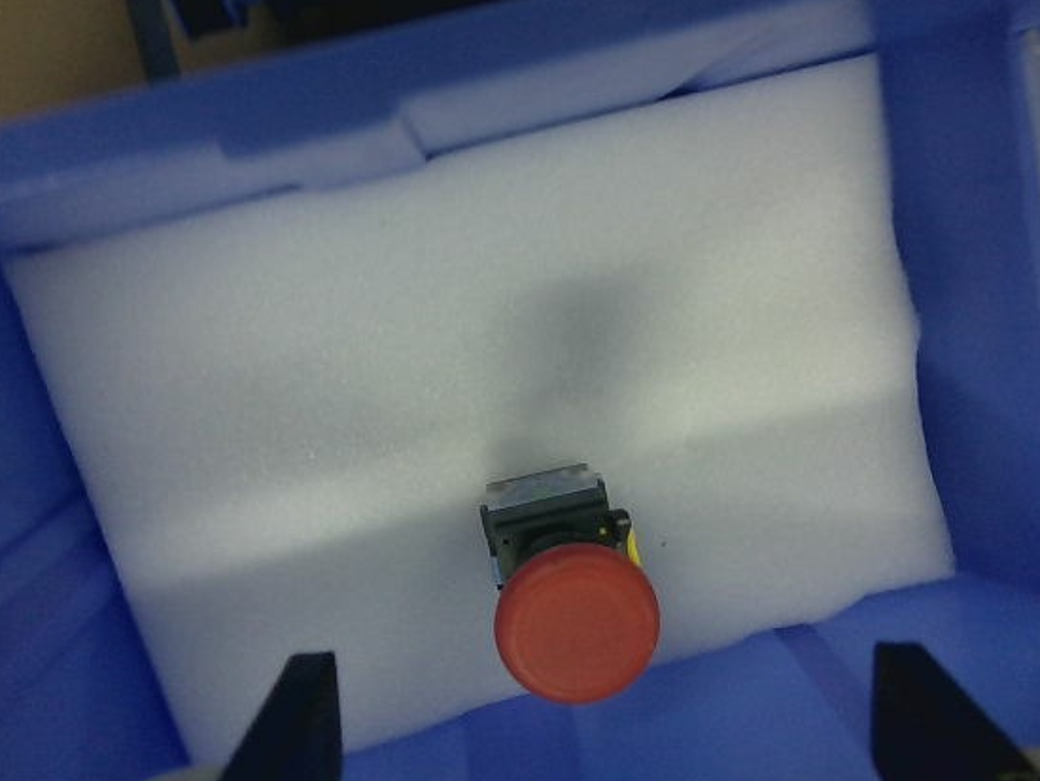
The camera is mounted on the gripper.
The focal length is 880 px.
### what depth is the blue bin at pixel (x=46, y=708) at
228 mm

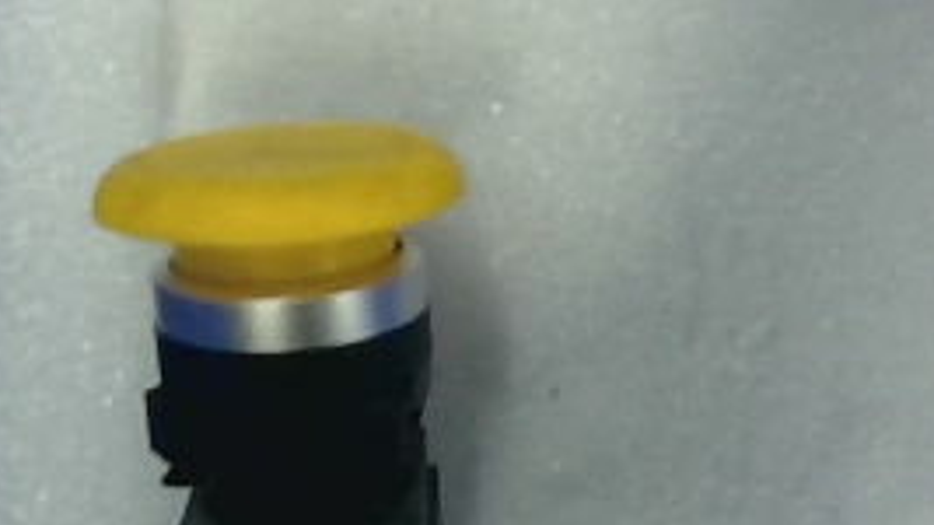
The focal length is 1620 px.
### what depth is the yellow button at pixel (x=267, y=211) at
157 mm

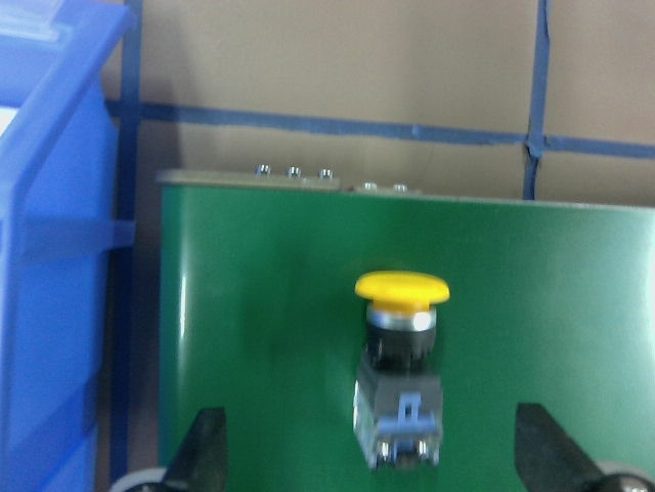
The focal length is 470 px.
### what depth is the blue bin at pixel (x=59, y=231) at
170 mm

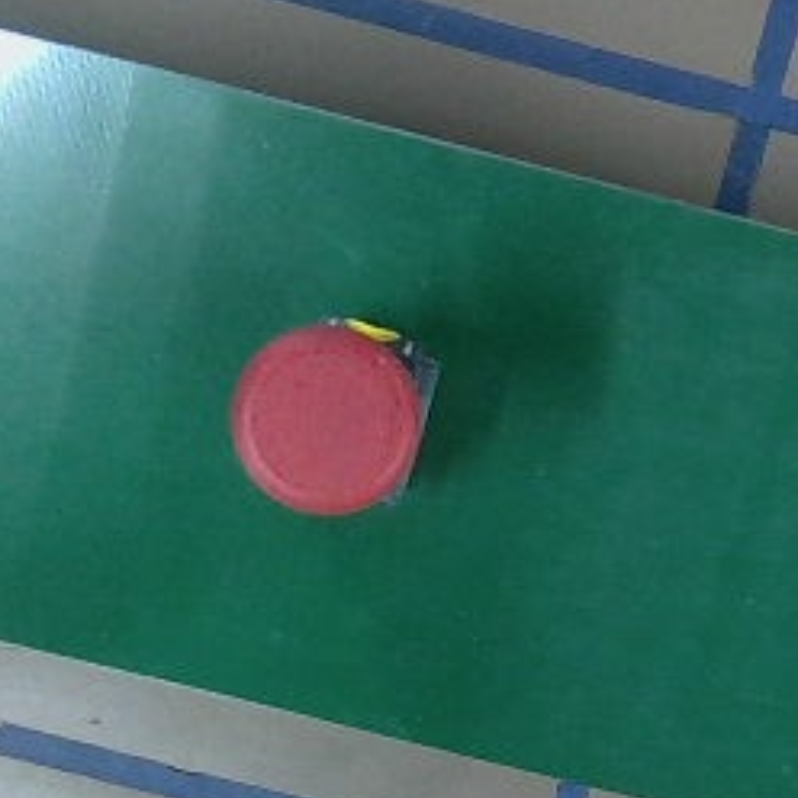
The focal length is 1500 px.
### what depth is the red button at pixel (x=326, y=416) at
311 mm

